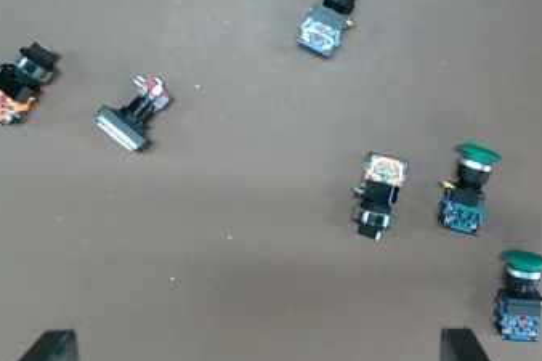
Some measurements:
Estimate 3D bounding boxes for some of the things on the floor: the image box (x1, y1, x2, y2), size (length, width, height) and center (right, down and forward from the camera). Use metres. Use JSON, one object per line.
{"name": "green-topped small robot", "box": [438, 143, 500, 234], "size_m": [0.078, 0.039, 0.028], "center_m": [0.179, 0.006, 0.565]}

